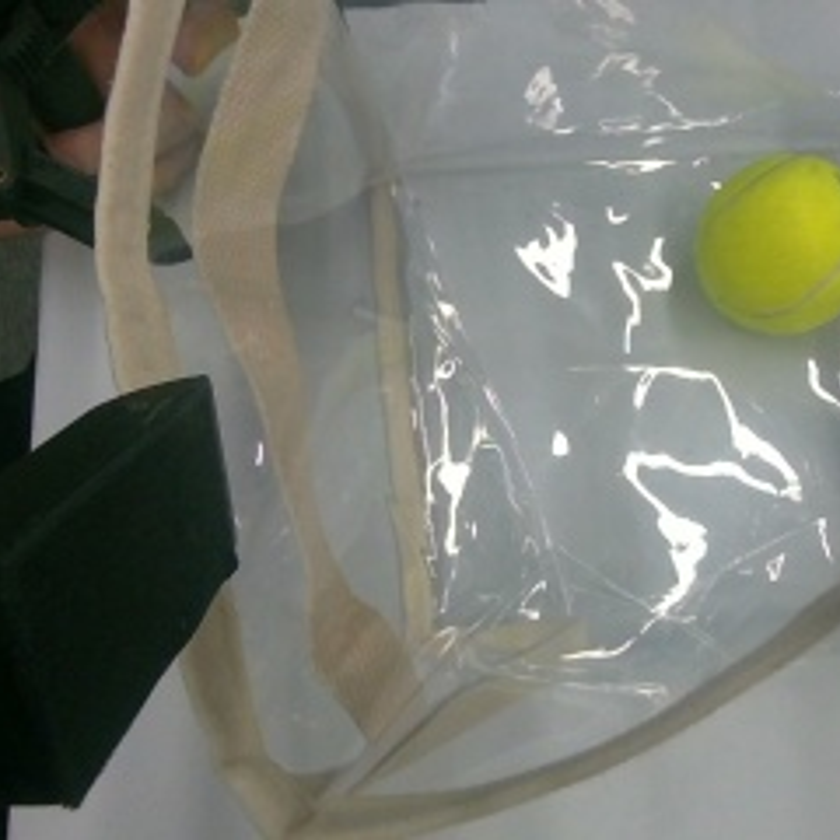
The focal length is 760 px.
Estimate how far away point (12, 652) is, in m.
0.057
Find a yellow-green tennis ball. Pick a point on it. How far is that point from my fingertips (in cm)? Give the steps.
Where the fingertips would meet: pixel (594, 464), depth ≈ 11.2 cm
Yellow-green tennis ball: pixel (785, 239), depth ≈ 26.5 cm
Forward = object depth - fingertip depth = 26.5 - 11.2 = 15.3 cm
Right of the fingertips ≈ 7.9 cm
Down from the fingertips ≈ -6.9 cm
Straight-line distance = sqrt(forward^2 + right^2 + down^2) = sqrt(15.3^2 + 7.9^2 + (-6.9)^2) = 18.6 cm
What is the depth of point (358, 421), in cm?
30.6
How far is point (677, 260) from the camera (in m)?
0.328
